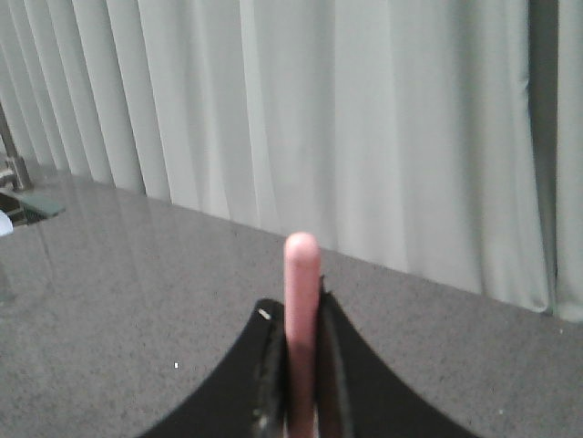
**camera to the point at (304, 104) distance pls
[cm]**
I'd say 73.2 cm.

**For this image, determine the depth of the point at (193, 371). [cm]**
55.6 cm from the camera.

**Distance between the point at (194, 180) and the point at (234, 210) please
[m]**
About 0.133 m apart.

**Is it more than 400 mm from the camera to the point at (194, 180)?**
Yes.

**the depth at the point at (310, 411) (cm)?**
The depth is 8.9 cm.

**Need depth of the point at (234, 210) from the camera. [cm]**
The point at (234, 210) sits about 94.9 cm away.

